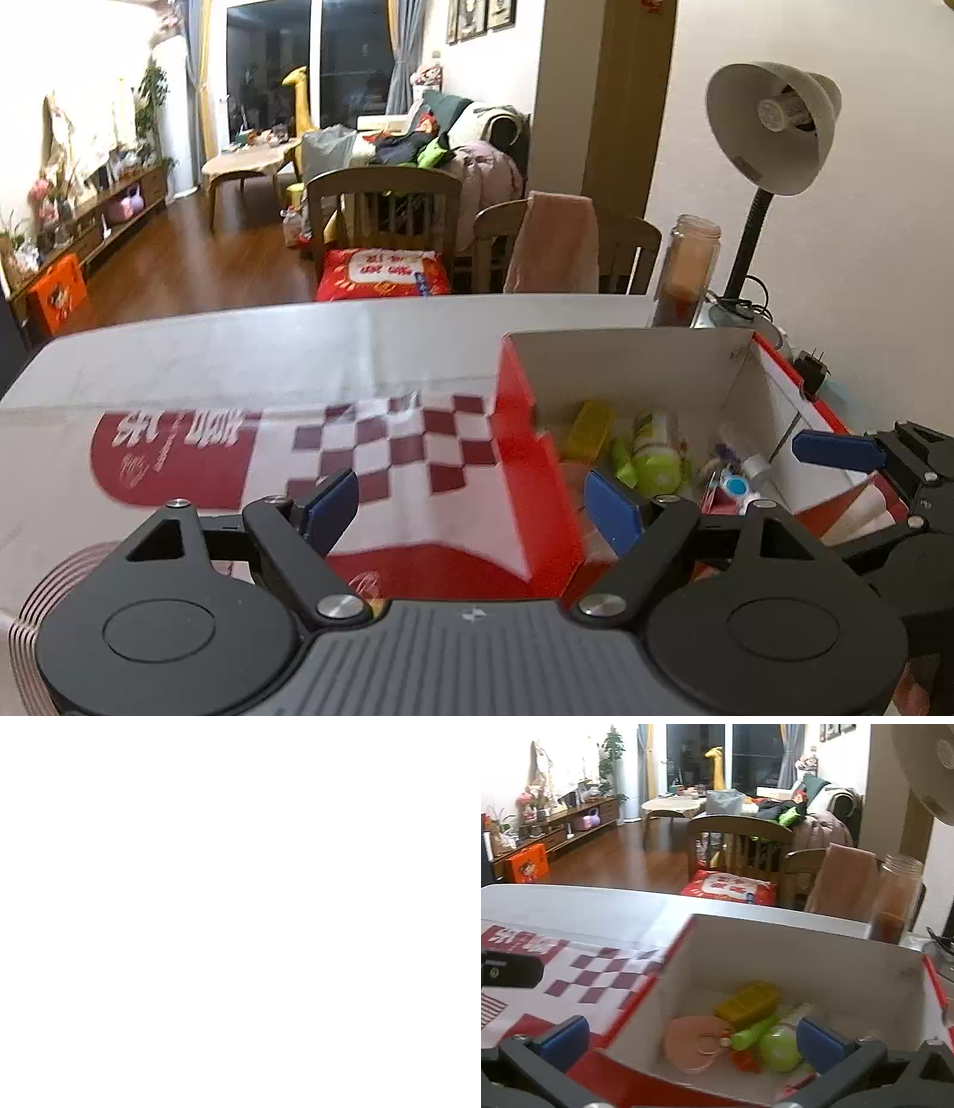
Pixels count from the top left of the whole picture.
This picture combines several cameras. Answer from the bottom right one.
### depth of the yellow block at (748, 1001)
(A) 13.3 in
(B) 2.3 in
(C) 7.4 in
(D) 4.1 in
A

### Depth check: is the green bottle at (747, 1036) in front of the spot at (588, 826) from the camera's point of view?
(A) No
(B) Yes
B

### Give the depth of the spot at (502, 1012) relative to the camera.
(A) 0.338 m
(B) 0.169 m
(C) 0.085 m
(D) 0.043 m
A

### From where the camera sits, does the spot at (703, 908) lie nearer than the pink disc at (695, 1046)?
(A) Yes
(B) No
B

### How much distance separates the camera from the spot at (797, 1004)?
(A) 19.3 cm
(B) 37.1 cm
B

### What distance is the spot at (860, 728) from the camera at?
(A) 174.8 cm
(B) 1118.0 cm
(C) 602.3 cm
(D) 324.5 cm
A

